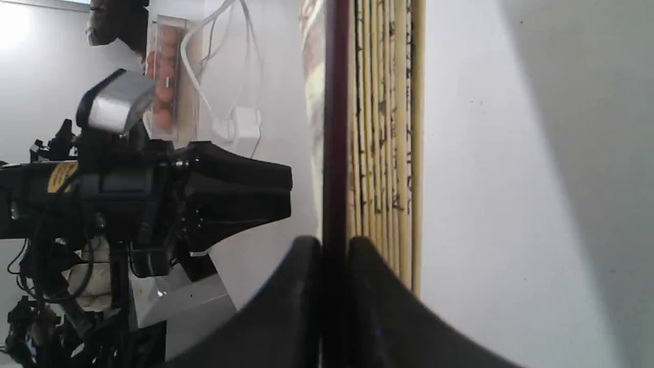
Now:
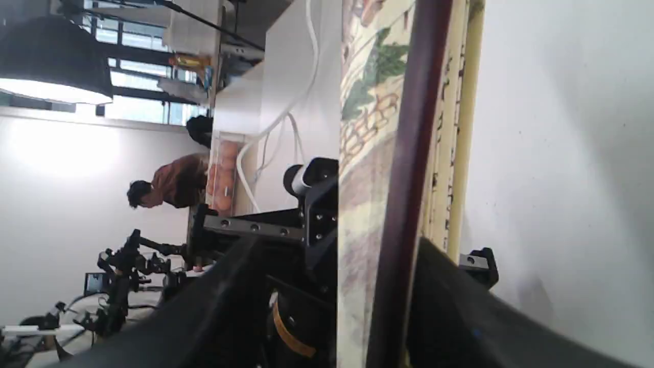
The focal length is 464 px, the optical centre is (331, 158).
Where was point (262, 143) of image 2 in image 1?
[207, 30]
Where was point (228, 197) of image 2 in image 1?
[170, 88]
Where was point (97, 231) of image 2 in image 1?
[25, 120]
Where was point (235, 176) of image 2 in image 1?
[177, 66]
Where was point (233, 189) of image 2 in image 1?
[175, 80]
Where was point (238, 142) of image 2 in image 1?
[179, 28]
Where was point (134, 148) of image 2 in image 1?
[59, 30]
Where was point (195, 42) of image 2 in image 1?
out of view
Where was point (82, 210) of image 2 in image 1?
[5, 96]
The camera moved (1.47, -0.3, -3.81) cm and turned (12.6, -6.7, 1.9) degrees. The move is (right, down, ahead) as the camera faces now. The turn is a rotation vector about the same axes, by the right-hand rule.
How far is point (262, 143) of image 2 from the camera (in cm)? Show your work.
In image 1: (207, 30)
Lens distortion: small
With the camera's turn undone = (207, 30) rotated by (-12.6, 6.7, -1.9) degrees = (265, 140)
Parallax in x = 265 − 262 = 3 px, too small to triangulate
Depth by eye ≈ 103.4 cm
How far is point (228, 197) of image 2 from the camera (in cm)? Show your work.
In image 1: (170, 88)
Lens distortion: small
With the camera's turn undone = (170, 88) rotated by (-12.6, 6.7, -1.9) degrees = (229, 196)
Parallax in x = 229 − 228 = 1 px, too small to triangulate
Depth by eye ≈ 139.4 cm
